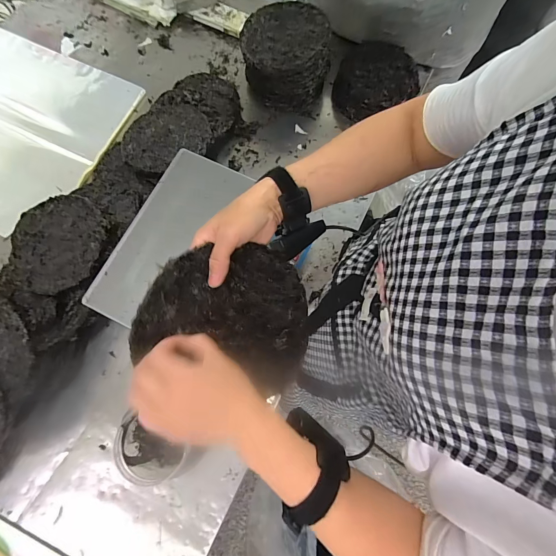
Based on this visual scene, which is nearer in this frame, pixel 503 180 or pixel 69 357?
pixel 503 180

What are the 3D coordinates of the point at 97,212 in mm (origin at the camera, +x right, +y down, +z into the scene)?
(-358, -131, 648)

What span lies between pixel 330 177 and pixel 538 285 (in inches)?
9.36

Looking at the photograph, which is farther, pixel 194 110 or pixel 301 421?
pixel 194 110

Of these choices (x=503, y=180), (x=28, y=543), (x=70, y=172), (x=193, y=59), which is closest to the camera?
(x=503, y=180)

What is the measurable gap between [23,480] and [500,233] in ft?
2.963

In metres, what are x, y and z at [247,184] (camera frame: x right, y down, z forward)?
(-0.059, -0.181, 0.629)

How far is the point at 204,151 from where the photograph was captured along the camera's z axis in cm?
73.4

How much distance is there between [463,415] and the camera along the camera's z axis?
213 millimetres

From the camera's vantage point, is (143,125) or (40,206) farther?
(143,125)

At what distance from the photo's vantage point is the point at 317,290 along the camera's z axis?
0.761 metres

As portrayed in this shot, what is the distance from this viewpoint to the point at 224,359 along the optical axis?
309 mm

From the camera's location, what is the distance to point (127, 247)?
57.3 centimetres

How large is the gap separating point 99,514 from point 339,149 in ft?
2.577

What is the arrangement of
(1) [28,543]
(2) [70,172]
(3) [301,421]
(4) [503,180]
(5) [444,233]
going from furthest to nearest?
(2) [70,172], (1) [28,543], (3) [301,421], (5) [444,233], (4) [503,180]

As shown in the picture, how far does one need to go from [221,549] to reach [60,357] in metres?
0.995

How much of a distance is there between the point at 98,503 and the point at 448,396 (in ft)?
2.405

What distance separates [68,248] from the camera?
2.117 feet

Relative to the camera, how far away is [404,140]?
373 millimetres

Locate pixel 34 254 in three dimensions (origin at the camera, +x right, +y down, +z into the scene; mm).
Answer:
(-488, -49, 657)

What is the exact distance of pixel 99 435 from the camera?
2.244 ft

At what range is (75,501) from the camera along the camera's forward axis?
0.663 m

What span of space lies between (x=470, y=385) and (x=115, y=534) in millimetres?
745
